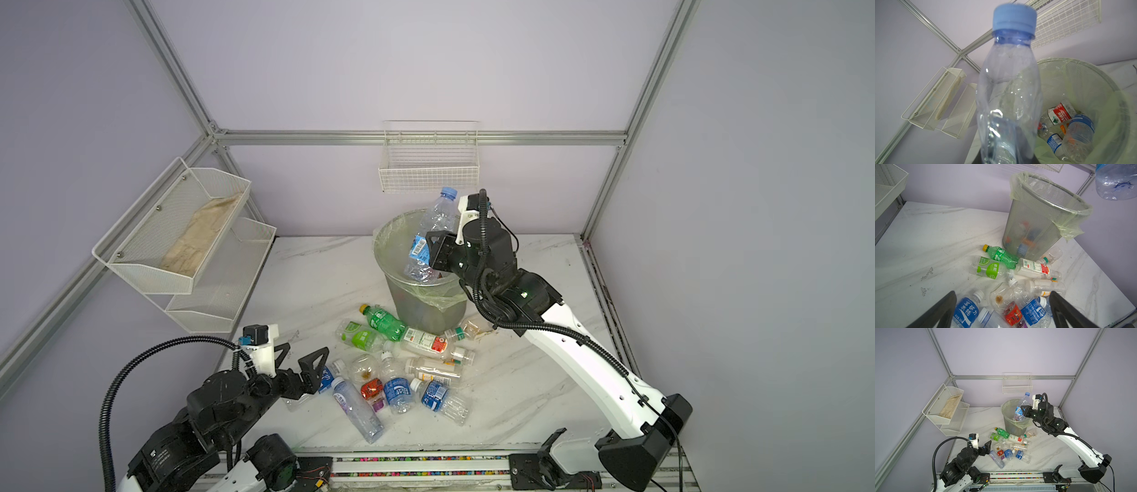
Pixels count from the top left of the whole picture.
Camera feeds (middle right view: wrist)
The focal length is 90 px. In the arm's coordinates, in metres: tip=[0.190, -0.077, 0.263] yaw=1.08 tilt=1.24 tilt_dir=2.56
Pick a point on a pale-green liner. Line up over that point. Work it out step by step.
Pale-green liner: pixel (1070, 230)
Where the gripper would land: (981, 324)
Gap right in the image ≈ 0.212 m
Gap up in the image ≈ 0.189 m
Image right, in the arm's axes = (cos(yaw), sin(yaw)) = (cos(1.08), sin(1.08)) = (0.471, 0.882)
Image up, in the arm's axes = (-sin(yaw), cos(yaw)) = (-0.882, 0.471)
Move = gap right × image right + gap up × image up = 0.212 × (0.471, 0.882) + 0.189 × (-0.882, 0.471) = (-0.067, 0.276) m
Target = tip + move = (0.190, -0.077) + (-0.067, 0.276) = (0.123, 0.199) m
Length of the move = √((-0.067)² + 0.276²) = 0.284 m
Lined up to begin with (within 0.02 m)? 0.284 ≥ 0.02, so no
